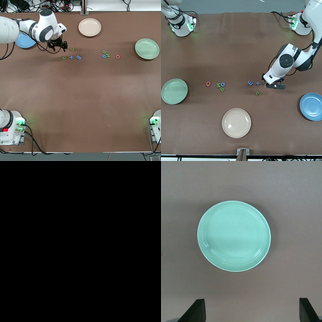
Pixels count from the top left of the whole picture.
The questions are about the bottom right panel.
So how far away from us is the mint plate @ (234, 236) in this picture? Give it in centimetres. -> 45.7 cm or so.
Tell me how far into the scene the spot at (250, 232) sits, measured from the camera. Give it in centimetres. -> The camera is 44.6 cm from the spot at (250, 232).
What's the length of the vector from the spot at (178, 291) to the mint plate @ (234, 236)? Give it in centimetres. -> Best guess: 26.1 cm.
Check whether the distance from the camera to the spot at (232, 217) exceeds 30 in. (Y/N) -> N.
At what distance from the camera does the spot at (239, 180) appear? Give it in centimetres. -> Maybe 41.5 cm.
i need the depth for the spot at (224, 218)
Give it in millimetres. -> It's 445 mm away.
